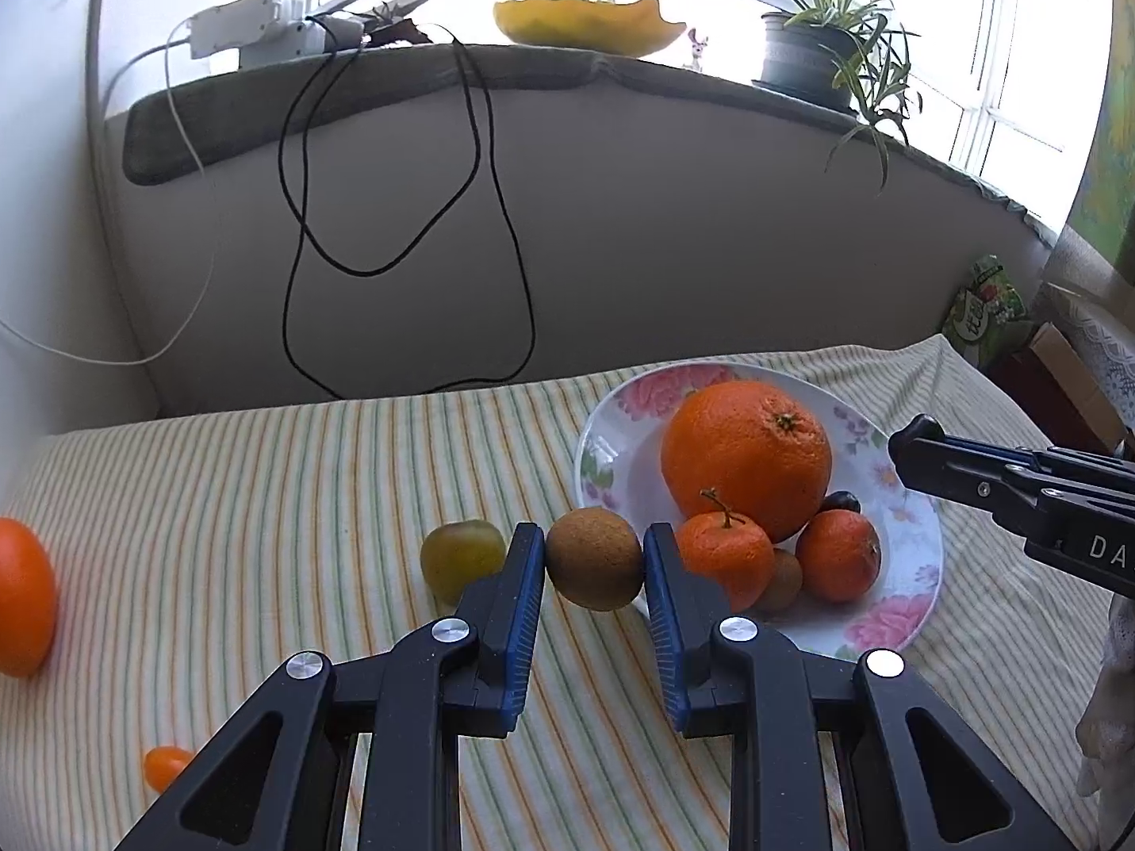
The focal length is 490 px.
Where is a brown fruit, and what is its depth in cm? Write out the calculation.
Position in the image: (592, 545)
Opposite edges: (594, 507), (594, 610)
Span in the image = 610 - 507 = 103 px
Real span ≈ 2.5 cm
Distance = focal length * real span / span in the image = 490 * 2.5 / 103 = 11.9 cm
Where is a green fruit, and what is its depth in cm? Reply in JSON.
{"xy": [460, 552], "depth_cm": 16.1}
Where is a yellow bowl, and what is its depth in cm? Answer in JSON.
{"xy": [627, 29], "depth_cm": 33.2}
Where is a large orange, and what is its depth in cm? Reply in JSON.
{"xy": [742, 441], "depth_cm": 17.6}
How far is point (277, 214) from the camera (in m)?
0.318
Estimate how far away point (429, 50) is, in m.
0.287
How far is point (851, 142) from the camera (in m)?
0.444
